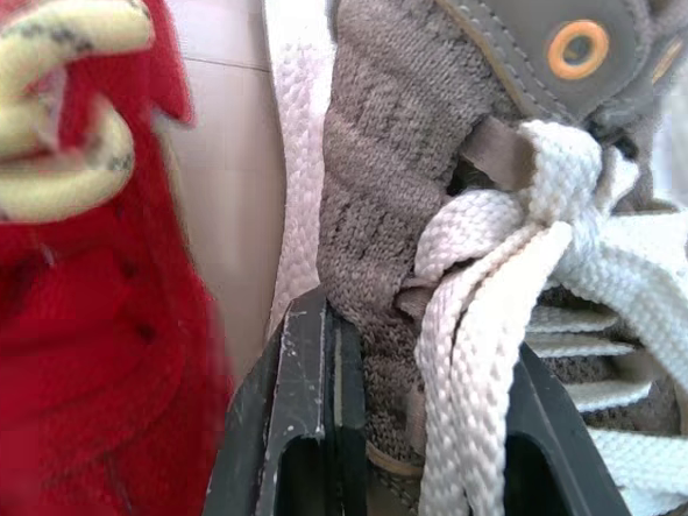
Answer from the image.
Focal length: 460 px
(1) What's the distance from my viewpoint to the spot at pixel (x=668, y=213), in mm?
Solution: About 86 mm.
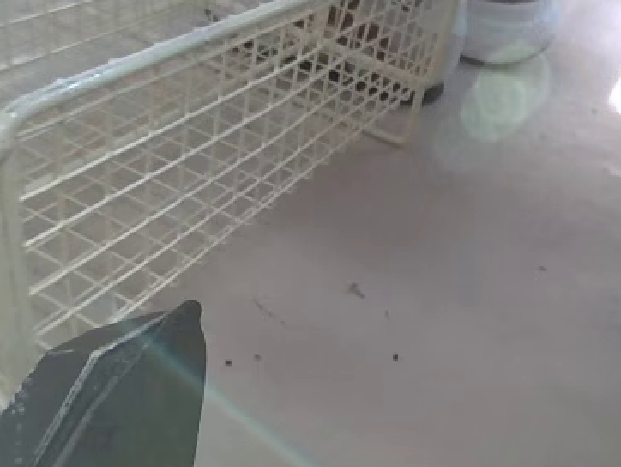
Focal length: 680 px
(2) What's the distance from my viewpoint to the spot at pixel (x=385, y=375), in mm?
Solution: About 226 mm.
